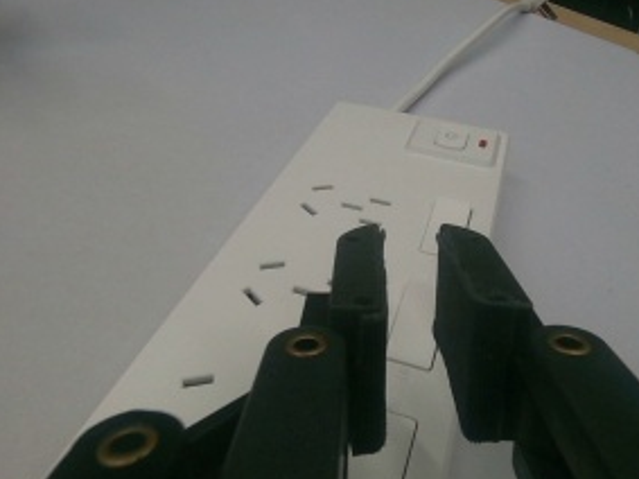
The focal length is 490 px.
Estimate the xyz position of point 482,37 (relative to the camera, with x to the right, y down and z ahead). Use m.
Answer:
(0.122, -0.151, 0.356)

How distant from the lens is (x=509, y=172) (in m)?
0.242

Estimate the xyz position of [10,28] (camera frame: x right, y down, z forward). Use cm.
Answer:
(-22.5, -15.5, 37.3)

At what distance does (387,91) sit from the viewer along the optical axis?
303mm

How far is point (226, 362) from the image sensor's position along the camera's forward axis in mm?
135

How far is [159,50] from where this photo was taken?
34.5 cm

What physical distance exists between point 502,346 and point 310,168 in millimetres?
140

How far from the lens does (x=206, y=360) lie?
5.34 inches

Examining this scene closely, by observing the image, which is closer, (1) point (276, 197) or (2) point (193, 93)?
(1) point (276, 197)

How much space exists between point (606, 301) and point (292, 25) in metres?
0.307

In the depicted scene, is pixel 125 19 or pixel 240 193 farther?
pixel 125 19

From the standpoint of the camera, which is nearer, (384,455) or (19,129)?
(384,455)

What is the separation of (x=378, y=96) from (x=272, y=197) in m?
0.142

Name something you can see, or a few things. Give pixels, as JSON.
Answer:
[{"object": "strip", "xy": [330, 245]}]

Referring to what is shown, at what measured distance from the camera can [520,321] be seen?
0.237ft

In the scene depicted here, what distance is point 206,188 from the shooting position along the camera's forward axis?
231 mm

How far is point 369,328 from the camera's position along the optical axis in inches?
2.88

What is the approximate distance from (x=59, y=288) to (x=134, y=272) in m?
0.026
